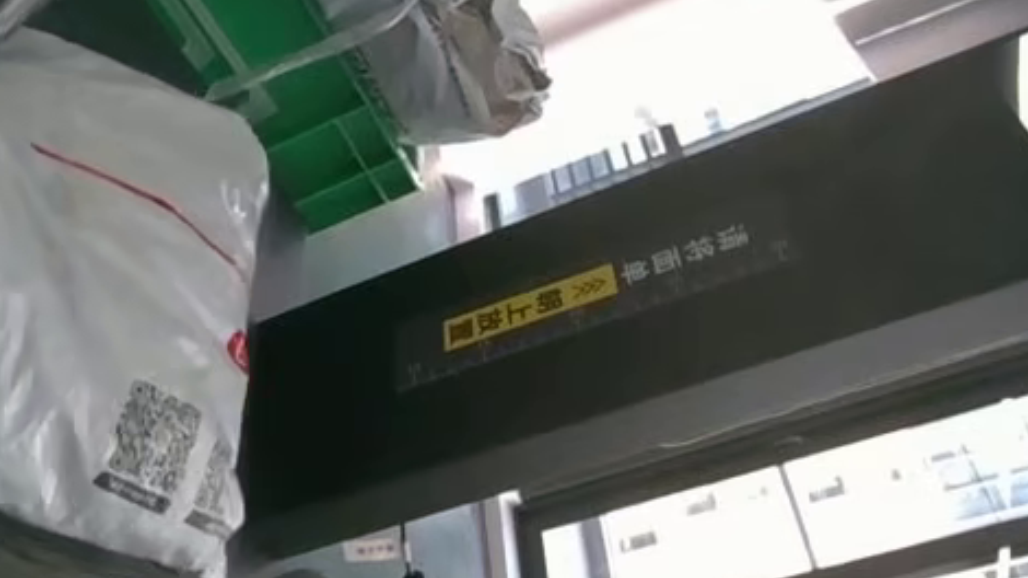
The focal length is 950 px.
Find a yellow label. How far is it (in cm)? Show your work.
Pixel: (528, 309)
Edges: (444, 336), (614, 279)
Size in pixels = √((614 - 444)² + (336 - 279)²) = 179 px
Actual size ≈ 9.0 cm
Depth = focal length × actual size / size in pixels = 950 × 9.0 / 179 = 47.8 cm
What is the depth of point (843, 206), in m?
0.421
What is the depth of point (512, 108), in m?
0.601
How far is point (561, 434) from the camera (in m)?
0.425
